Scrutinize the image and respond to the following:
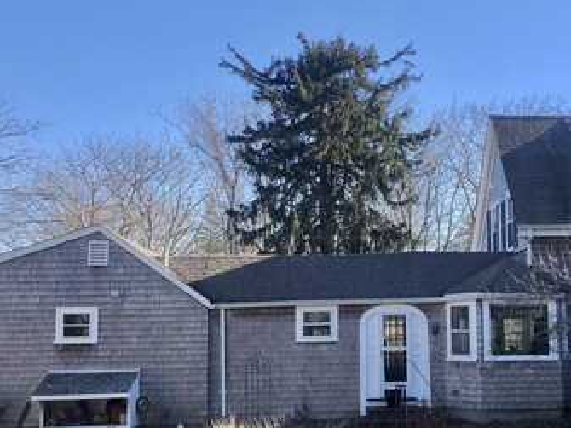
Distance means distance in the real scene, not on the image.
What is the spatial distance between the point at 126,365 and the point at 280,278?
3982 millimetres

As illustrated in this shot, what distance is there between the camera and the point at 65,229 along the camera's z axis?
36.5 metres

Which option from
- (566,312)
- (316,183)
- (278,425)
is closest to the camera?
(278,425)

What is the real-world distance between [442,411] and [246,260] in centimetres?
634

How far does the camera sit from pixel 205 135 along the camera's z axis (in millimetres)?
38190

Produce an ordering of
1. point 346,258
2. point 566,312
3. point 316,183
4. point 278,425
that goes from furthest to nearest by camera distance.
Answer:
point 316,183
point 346,258
point 566,312
point 278,425

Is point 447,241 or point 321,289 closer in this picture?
point 321,289

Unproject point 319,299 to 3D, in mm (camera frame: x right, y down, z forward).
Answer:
(787, 1952, 17918)

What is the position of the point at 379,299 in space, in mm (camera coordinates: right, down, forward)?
(2150, 1956, 17815)

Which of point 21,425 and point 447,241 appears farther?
point 447,241

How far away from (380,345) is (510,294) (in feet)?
11.3

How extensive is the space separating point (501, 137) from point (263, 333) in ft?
29.7

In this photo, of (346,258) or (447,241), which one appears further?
(447,241)

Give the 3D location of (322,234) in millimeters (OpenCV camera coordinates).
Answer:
(1525, 826, 31552)

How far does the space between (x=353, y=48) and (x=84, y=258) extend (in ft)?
60.9

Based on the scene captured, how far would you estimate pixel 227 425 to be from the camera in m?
13.9

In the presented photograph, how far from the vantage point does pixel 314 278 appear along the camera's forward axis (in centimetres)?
1887

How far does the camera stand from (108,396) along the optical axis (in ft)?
53.9

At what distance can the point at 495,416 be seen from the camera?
16.0 meters

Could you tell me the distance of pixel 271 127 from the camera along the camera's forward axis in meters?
32.6

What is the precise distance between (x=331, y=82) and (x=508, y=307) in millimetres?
18127

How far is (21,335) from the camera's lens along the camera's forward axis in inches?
709

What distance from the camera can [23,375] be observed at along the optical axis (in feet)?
58.6
